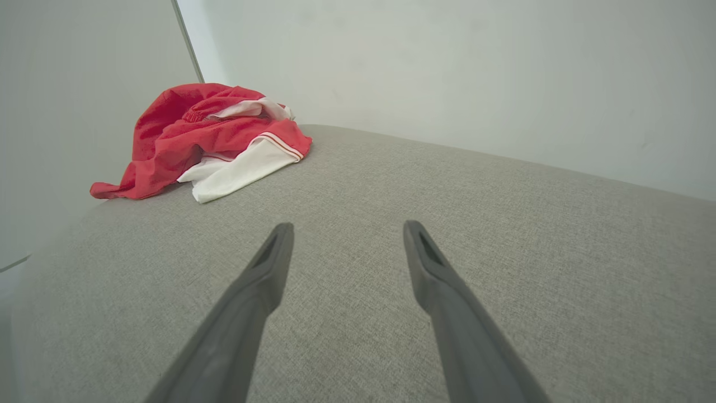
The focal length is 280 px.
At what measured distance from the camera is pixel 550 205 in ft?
0.777

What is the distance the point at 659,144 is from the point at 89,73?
1311 millimetres

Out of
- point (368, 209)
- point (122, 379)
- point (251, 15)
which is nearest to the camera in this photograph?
point (122, 379)

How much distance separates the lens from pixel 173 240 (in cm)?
26.5

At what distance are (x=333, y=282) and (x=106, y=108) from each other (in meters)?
1.054

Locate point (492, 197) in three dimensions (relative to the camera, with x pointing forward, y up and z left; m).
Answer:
(0.254, 0.023, -0.124)

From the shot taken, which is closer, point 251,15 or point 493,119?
point 493,119

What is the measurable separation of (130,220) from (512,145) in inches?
23.54

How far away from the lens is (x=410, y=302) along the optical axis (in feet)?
0.562

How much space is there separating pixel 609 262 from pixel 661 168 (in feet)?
1.185

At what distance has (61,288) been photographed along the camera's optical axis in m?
0.246

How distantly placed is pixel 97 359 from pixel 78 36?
1.005 meters

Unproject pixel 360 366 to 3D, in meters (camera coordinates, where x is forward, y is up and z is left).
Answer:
(0.147, -0.078, -0.001)

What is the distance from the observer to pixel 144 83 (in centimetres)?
86.3

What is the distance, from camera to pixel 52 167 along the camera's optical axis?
75.9 centimetres

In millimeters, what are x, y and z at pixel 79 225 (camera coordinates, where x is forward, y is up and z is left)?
(336, -6, 354)

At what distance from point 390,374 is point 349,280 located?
67mm

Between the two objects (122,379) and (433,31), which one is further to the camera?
(433,31)

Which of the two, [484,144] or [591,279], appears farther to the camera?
[484,144]

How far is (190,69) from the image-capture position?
950 mm

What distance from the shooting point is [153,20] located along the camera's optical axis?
2.710ft

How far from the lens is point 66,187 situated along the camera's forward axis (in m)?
0.797

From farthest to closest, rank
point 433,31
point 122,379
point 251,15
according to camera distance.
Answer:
point 251,15 > point 433,31 > point 122,379
